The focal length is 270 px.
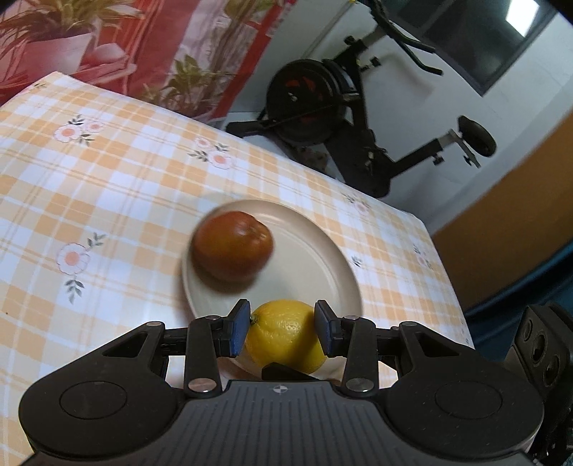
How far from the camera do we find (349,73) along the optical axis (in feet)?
3.423

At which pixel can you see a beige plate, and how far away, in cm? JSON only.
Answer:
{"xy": [315, 258], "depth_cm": 31.9}

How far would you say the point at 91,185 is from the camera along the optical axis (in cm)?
21.9

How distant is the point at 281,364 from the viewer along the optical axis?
0.150 meters

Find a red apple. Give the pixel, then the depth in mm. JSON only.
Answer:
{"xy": [233, 251], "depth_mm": 208}

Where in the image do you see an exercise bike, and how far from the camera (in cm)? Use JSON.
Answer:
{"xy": [322, 118], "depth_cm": 119.9}

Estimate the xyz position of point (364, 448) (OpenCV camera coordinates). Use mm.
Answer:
(16, 40, 39)

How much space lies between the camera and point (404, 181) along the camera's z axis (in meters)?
1.338

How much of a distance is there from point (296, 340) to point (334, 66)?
4.212ft

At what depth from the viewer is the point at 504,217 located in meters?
0.630

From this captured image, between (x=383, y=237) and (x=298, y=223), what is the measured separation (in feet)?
0.699

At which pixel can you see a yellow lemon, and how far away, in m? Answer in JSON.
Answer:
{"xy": [286, 333], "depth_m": 0.153}

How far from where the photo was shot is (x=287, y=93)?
1240mm

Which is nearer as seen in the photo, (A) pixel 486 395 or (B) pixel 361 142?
(A) pixel 486 395

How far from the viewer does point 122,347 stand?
0.251ft

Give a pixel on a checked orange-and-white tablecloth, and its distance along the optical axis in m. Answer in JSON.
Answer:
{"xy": [107, 200], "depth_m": 0.222}

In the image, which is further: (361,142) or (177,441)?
(361,142)

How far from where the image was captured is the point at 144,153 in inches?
11.02

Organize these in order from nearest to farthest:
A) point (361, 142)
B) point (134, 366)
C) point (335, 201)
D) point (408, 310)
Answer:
point (134, 366) < point (408, 310) < point (335, 201) < point (361, 142)

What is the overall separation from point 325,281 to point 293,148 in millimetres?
1265

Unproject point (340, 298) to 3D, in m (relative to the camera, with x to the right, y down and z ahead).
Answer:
(0.069, 0.064, 0.300)

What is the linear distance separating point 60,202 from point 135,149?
0.394 feet
